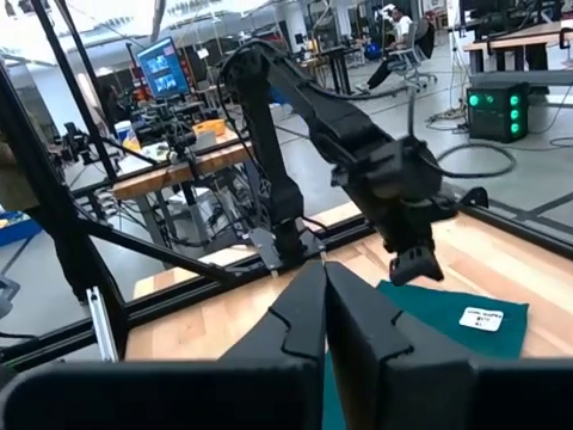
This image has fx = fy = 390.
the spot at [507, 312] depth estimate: 53.3 centimetres
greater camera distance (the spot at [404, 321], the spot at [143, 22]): the spot at [143, 22]
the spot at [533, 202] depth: 239.9 centimetres
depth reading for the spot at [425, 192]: 47.4 centimetres
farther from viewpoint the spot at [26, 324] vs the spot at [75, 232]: the spot at [26, 324]
